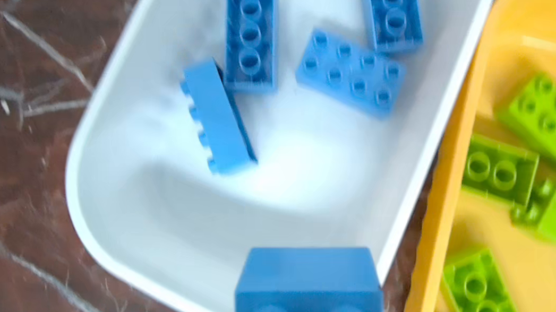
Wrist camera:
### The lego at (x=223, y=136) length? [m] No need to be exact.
0.06 m.

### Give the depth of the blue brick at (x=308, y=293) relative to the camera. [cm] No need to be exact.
6 cm.

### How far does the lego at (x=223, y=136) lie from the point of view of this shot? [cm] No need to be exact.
21 cm.

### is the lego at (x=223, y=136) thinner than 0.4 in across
No.

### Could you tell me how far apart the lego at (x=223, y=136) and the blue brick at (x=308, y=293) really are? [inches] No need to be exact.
6 in.

